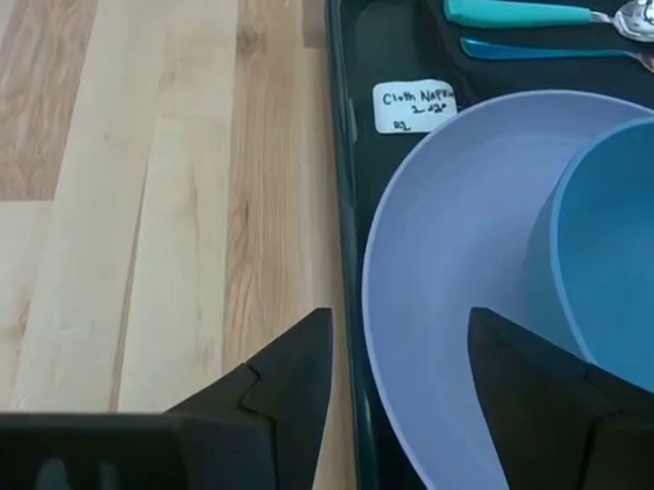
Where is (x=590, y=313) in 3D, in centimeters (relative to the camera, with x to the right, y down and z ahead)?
(12.9, 3.4, 20.7)

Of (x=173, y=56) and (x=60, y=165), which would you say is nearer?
(x=60, y=165)

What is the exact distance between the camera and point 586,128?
0.795ft

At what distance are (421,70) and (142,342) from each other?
226 millimetres

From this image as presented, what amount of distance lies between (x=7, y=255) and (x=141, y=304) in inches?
2.66

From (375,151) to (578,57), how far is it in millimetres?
173

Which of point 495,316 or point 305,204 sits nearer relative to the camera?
point 495,316

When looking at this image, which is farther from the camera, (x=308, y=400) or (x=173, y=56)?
(x=173, y=56)

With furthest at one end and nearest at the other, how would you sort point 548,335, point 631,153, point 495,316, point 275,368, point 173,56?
point 173,56, point 631,153, point 548,335, point 495,316, point 275,368

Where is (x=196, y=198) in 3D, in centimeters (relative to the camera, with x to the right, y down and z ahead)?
(-6.8, -2.4, 23.7)

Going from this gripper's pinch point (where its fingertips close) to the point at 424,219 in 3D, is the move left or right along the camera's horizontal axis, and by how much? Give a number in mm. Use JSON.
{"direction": "right", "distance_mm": 31}

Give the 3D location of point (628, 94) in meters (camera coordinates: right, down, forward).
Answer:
(0.206, -0.103, 0.286)

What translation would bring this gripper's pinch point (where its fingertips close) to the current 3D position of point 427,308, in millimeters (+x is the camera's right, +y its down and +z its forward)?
(29, 11, 100)

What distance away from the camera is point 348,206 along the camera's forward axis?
222mm

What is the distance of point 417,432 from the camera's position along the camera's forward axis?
17.4cm

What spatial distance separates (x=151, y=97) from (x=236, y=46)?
62 mm

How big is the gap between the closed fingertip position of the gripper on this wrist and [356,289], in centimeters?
9.4

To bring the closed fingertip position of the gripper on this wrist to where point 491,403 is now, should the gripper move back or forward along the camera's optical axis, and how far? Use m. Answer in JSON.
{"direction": "back", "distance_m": 0.019}

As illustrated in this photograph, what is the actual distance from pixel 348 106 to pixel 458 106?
0.07m

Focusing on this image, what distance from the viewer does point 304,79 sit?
27.5 cm

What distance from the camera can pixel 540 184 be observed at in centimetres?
24.2

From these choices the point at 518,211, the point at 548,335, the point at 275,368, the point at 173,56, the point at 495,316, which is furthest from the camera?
the point at 173,56

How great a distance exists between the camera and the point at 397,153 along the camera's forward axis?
0.25m

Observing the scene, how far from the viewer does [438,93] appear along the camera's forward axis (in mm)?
269

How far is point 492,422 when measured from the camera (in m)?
0.09

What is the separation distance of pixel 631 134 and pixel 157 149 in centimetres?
23.0

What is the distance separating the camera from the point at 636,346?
20.2 cm
